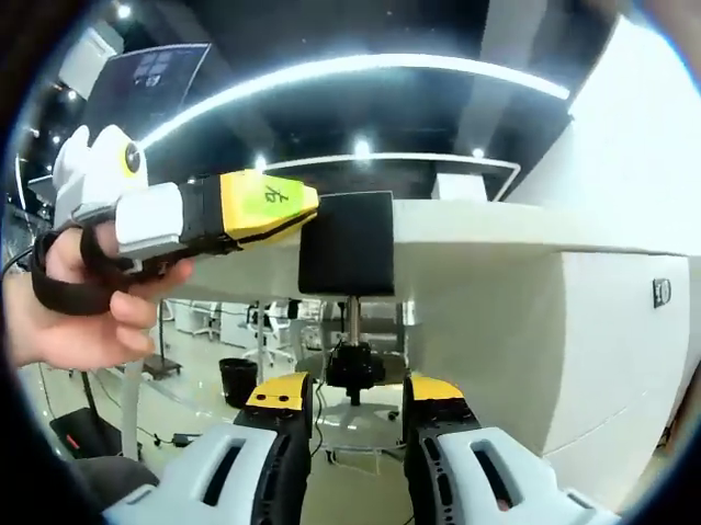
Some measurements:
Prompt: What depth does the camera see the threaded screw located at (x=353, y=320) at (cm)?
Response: Looks like 12.8 centimeters.

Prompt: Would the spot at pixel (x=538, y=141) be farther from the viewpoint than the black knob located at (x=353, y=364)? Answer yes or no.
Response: Yes

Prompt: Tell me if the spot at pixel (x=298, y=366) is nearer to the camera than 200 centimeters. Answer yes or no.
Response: Yes

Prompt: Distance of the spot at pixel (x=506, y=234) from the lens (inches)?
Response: Around 4.1 inches.

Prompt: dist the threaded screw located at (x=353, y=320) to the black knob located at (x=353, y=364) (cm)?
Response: Roughly 2.5 centimeters.

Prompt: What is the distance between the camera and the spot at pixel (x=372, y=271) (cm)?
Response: Somewhere near 10.9 centimeters.

